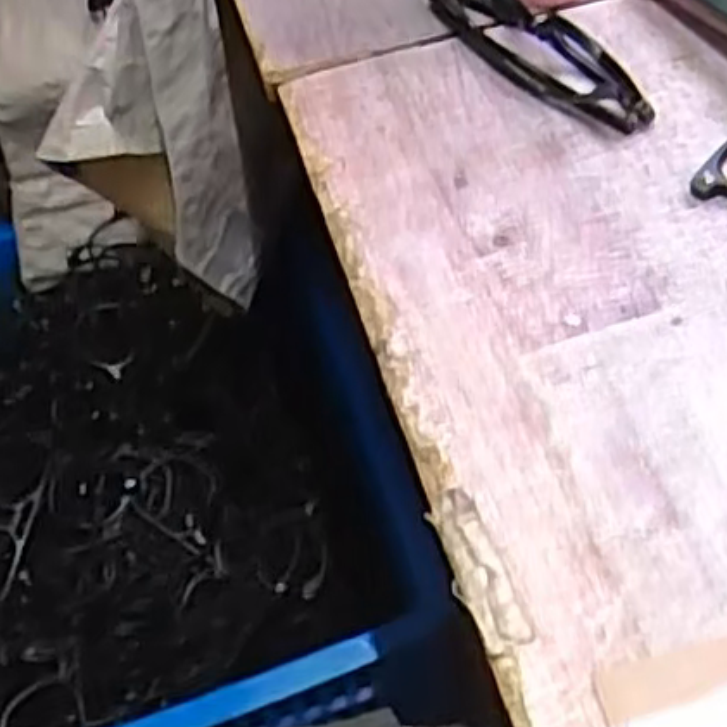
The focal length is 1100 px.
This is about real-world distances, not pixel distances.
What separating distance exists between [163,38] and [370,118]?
217mm

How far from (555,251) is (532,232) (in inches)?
0.54

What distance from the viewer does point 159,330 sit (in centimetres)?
87.3

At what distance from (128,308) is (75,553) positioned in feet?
0.67

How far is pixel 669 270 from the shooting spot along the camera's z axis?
422 mm

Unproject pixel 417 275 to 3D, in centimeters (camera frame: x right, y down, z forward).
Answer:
(2.1, -3.5, 43.5)

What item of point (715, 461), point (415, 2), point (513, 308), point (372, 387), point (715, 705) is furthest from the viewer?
point (372, 387)

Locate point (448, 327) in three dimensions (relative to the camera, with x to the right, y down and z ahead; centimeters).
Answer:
(3.2, -1.4, 41.8)

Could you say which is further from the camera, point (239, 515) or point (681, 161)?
point (239, 515)

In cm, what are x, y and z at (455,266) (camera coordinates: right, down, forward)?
(3.6, -3.9, 43.4)

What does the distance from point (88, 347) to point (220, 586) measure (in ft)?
0.71

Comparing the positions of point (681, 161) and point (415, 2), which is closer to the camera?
point (681, 161)

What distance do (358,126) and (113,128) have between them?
0.725ft

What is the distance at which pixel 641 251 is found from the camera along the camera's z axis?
1.411 ft

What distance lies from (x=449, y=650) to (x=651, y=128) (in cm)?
35.7

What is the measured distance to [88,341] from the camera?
2.916ft

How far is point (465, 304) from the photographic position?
42.3cm

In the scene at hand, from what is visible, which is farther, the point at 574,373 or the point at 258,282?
the point at 258,282

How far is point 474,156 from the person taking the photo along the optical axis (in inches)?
18.57

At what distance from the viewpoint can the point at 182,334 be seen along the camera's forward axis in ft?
2.86

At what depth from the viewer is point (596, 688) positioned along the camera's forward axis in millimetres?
334

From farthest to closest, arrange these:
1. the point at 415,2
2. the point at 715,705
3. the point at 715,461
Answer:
1. the point at 415,2
2. the point at 715,461
3. the point at 715,705

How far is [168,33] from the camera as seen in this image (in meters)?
0.65
